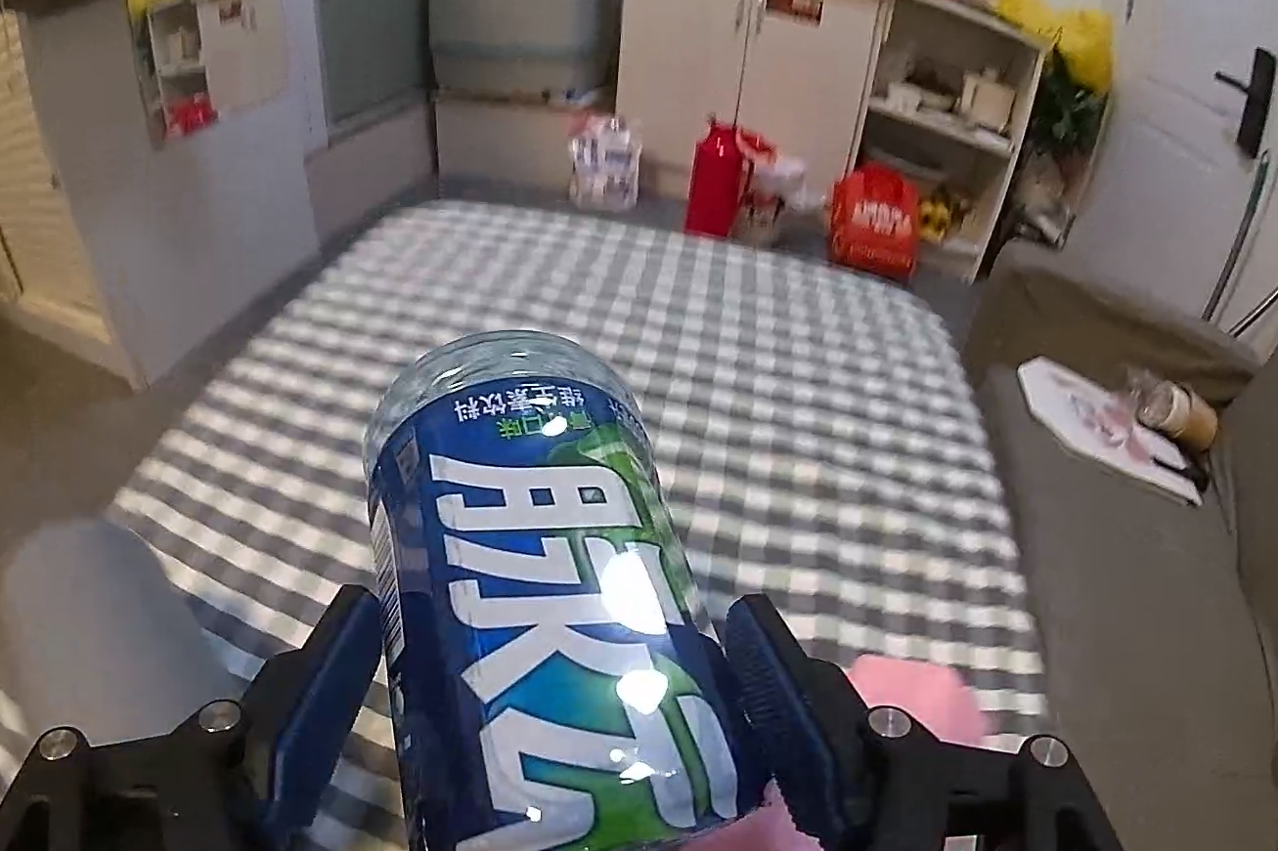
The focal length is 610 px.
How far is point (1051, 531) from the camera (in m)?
0.474
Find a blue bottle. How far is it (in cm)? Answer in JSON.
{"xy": [569, 720], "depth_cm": 8.3}
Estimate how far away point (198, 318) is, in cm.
112.6
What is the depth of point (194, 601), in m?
0.190
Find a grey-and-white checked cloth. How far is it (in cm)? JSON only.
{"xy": [809, 411], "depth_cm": 27.0}
